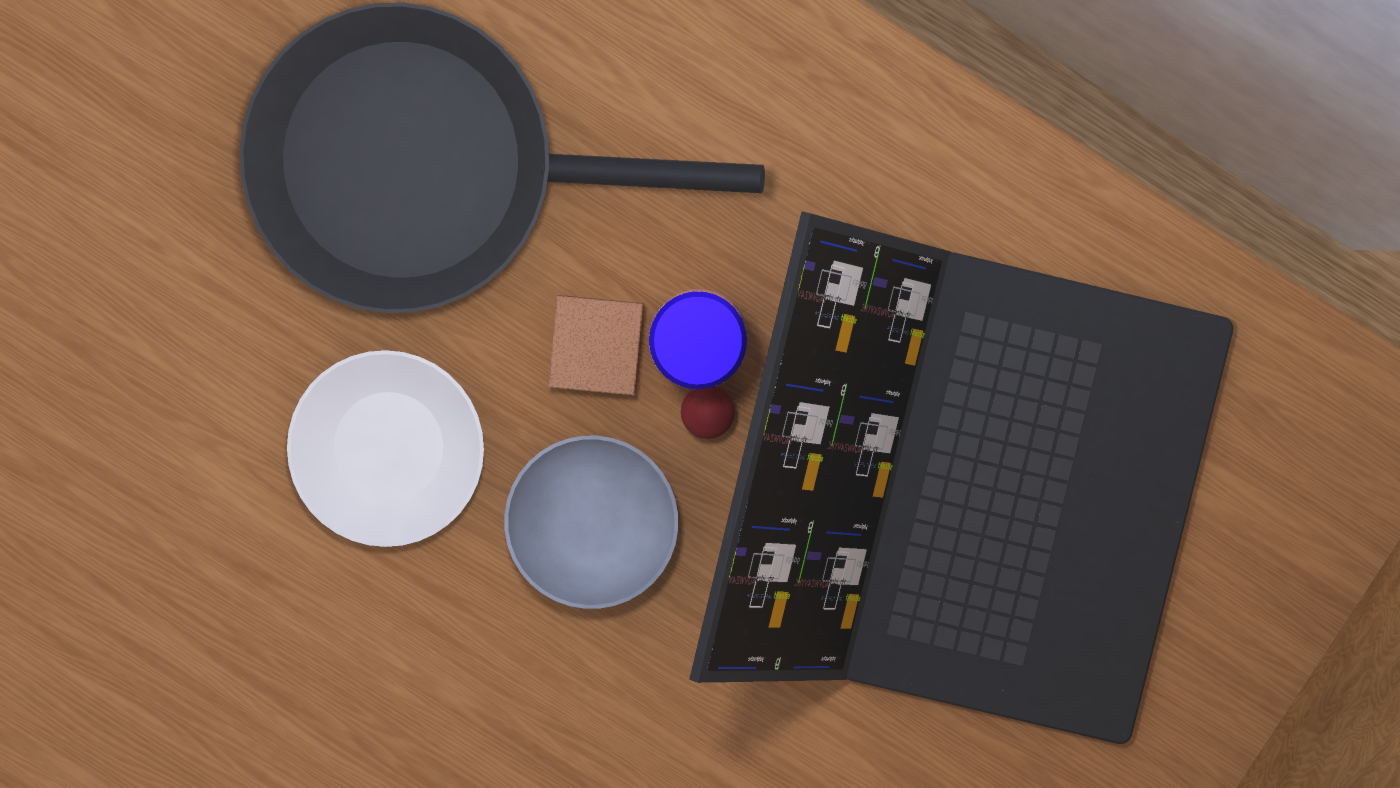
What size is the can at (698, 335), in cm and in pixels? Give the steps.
Physical span ≈ 7.4 cm
Endpoints: (698, 289), (698, 388)
Apparent span = 388 - 289 = 99 px
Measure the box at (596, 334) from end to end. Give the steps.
Physical span ≈ 7.1 cm
Endpoints: (591, 390), (600, 299)
Apparent span = √((600 - 591)² + (390 - 299)²) = 91 px
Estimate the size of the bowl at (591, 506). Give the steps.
Physical span ≈ 13.6 cm
Endpoints: (591, 436), (591, 608)
Apparent span = 608 - 436 = 172 px
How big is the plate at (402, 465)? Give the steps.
Physical span ≈ 15.4 cm
Endpoints: (315, 379), (454, 517)
Apparent span = √((454 - 315)² + (517 - 379)²) = 196 px
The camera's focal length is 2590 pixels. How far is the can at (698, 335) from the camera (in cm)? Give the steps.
Distance from the camera = focal length × physical span / apparent span = 2590 × 7.4 / 99 = 193.6 cm
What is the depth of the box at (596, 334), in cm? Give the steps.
Distance from the camera = focal length × physical span / apparent span = 2590 × 7.1 / 91 = 202.1 cm
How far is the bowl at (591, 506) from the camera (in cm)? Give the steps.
Distance from the camera = focal length × physical span / apparent span = 2590 × 13.6 / 172 = 204.8 cm
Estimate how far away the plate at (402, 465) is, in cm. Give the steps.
Distance from the camera = focal length × physical span / apparent span = 2590 × 15.4 / 196 = 203.5 cm
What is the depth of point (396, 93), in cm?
204.5
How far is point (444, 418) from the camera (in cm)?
205.6
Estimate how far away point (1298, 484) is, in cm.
206.5
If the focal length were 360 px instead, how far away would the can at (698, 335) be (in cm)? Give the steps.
Distance from the camera = focal length × physical span / apparent span = 360 × 7.4 / 99 = 26.9 cm
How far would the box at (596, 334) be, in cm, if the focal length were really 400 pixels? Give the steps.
Distance from the camera = focal length × physical span / apparent span = 400 × 7.1 / 91 = 31.2 cm
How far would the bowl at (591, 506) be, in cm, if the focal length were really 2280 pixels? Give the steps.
Distance from the camera = focal length × physical span / apparent span = 2280 × 13.6 / 172 = 180.3 cm
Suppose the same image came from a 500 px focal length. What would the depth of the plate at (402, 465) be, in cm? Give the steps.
Distance from the camera = focal length × physical span / apparent span = 500 × 15.4 / 196 = 39.3 cm
